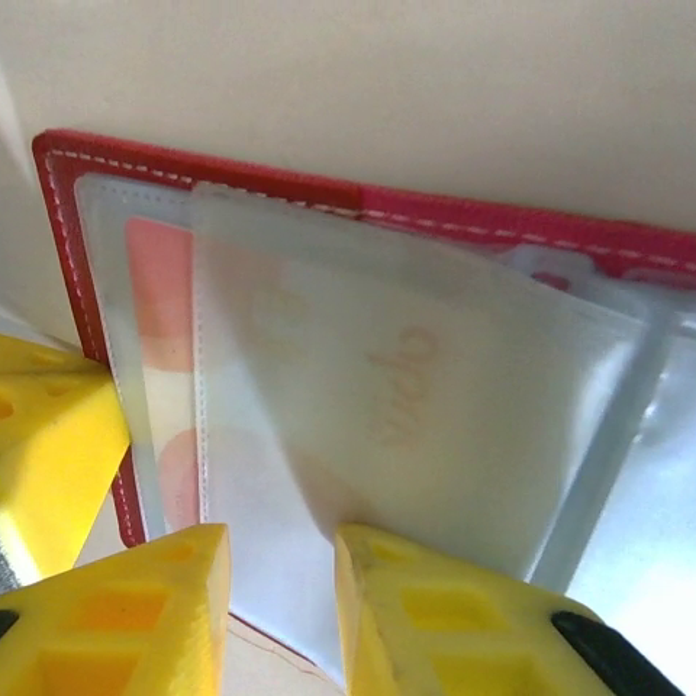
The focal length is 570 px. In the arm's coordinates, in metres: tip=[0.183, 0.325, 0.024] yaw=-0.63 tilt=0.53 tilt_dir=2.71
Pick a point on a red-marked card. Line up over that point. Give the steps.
Red-marked card: at (166, 290)
Spot straight below the gripper: (299, 531)
Gap right in the image ≈ -0.027 m
Gap up in the image ≈ 0.039 m
Image right, in the arm's axes = (cos(yaw), sin(yaw)) = (cos(-0.63), sin(-0.63)) = (0.808, -0.589)
Image up, in the arm's axes = (-sin(yaw), cos(yaw)) = (0.589, 0.808)
Move = gap right × image right + gap up × image up = -0.027 × (0.808, -0.589) + 0.039 × (0.589, 0.808) = (0.001, 0.047) m
Goal = tip + move = (0.183, 0.325) + (0.001, 0.047) = (0.184, 0.372) m
Distance to move = √(0.001² + 0.047²) = 0.047 m
Lined up before the move (within 0.02 m)? 0.047 ≥ 0.02, so no
